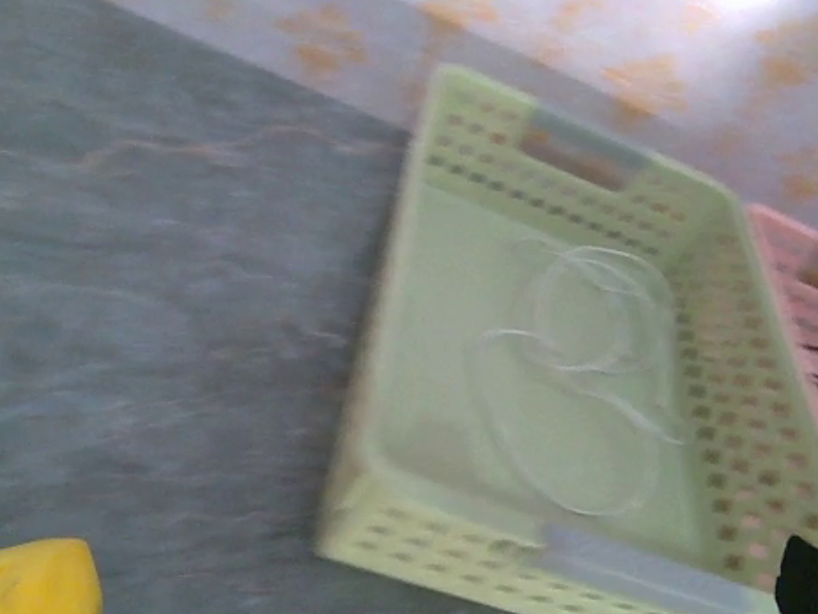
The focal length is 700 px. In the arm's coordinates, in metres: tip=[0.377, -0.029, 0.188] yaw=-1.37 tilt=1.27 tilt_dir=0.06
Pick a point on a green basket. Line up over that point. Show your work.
Green basket: at (427, 506)
Spot straight below the gripper: below the image
Offset right in the image: about 0.037 m
Offset up in the image: about 0.067 m
Image right, in the arm's axes = (cos(yaw), sin(yaw)) = (cos(-1.37), sin(-1.37)) = (0.199, -0.980)
Image up, in the arm's axes = (-sin(yaw), cos(yaw)) = (0.980, 0.199)
Move = offset right * image right + offset up * image up = 0.037 * (0.199, -0.980) + 0.067 * (0.980, 0.199) = (0.073, -0.023) m
New position = tip + move = (0.377, -0.029) + (0.073, -0.023) = (0.450, -0.052) m
Length of the move = sqrt(0.073^2 + (-0.023)^2) = 0.077 m
Already lined up (within 0.02 m)? 0.077 >= 0.02, so no
